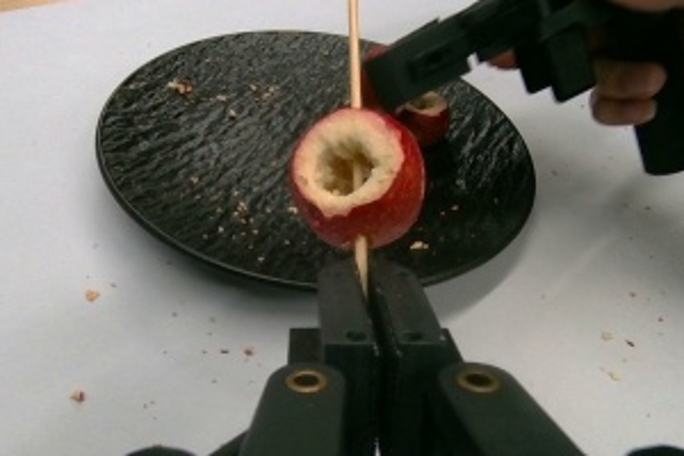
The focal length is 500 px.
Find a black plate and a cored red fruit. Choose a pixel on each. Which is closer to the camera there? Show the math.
Black plate: at (197, 142), depth: about 23.8 cm
Cored red fruit: at (361, 137), depth: about 9.6 cm
Comparison: 9.6 < 23.8
Closer: cored red fruit
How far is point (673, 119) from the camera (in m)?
0.216
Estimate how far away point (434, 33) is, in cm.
19.5
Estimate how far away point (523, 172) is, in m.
0.238
